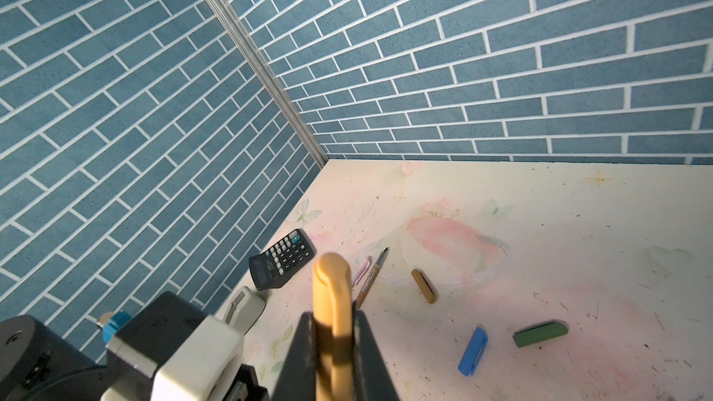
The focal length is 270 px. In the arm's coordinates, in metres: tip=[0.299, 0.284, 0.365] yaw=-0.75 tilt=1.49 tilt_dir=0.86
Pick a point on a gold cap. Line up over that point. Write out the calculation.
Gold cap: at (332, 293)
Spot straight below the gripper: below the picture
Error right in the picture ~ 0.011 m
Error up in the picture ~ -0.002 m
Picture right, in the arm's axes = (cos(yaw), sin(yaw)) = (cos(-0.75), sin(-0.75)) = (0.732, -0.682)
Picture up, in the arm's axes = (-sin(yaw), cos(yaw)) = (0.682, 0.732)
Move = error right * picture right + error up * picture up = 0.011 * (0.732, -0.682) + (-0.002) * (0.682, 0.732) = (0.007, -0.009) m
New position = tip + move = (0.299, 0.284) + (0.007, -0.009) = (0.306, 0.275) m
Length of the move = sqrt(0.007**2 + (-0.009)**2) = 0.011 m
Lined up to begin with (within 0.02 m)? 0.011 < 0.02, so yes
